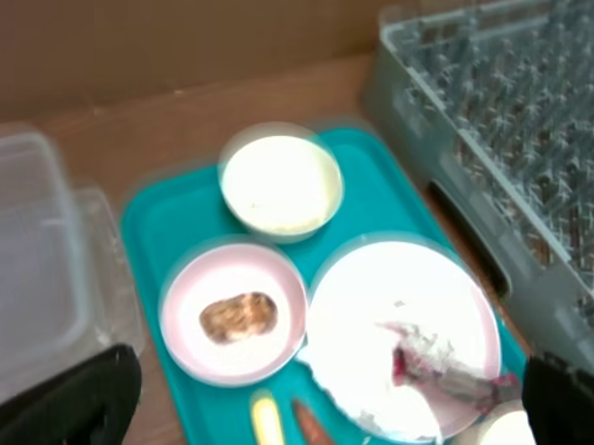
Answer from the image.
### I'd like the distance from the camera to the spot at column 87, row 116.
It's about 49.0 centimeters away.

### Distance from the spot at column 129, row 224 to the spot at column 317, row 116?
It's about 25.8 centimeters.

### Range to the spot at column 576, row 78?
Roughly 54.1 centimeters.

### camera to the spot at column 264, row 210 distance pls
The depth is 42.3 centimeters.

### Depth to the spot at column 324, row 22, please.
52.6 centimeters, roughly.

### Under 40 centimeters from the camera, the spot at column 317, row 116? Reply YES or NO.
NO.

